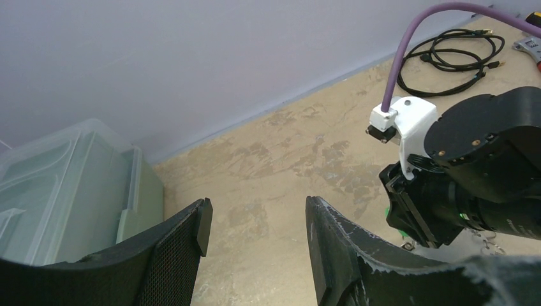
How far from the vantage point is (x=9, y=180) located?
40.6 centimetres

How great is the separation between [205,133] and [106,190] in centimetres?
30.3

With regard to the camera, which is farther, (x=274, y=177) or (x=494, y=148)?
(x=274, y=177)

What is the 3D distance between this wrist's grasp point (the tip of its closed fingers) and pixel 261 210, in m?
0.370

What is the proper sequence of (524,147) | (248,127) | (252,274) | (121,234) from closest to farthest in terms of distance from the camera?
1. (524,147)
2. (121,234)
3. (252,274)
4. (248,127)

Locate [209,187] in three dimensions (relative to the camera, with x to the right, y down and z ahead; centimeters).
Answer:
(-13.7, 6.7, 57.8)

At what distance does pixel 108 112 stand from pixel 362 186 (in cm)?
54.3

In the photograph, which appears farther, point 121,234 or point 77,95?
point 77,95

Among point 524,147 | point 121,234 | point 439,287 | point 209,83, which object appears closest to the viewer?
point 439,287

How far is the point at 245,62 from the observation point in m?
0.612

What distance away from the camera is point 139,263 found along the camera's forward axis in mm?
66

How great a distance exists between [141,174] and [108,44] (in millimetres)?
250

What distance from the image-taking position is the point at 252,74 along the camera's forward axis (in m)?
0.638

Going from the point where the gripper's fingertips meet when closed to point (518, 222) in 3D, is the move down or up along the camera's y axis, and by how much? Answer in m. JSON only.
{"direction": "down", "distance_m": 0.024}

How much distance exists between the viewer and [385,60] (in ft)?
2.255

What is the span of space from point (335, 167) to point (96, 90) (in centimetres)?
50.2

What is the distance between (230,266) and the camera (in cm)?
45.7

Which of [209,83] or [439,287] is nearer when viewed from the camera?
[439,287]

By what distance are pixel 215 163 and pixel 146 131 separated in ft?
0.612

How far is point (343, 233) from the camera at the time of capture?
94 millimetres

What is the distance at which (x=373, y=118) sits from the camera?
270 millimetres

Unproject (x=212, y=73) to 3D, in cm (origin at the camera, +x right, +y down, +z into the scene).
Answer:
(-13.8, -18.1, 60.5)

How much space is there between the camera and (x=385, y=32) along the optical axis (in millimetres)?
674

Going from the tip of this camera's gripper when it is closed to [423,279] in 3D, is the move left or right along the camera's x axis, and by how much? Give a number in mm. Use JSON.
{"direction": "right", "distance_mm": 32}

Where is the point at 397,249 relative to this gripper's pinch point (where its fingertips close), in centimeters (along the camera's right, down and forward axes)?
(4.6, 0.5, -6.5)

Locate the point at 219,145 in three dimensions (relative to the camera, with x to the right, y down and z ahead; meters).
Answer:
(-0.131, -0.023, 0.650)

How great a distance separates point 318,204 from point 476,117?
0.133 metres
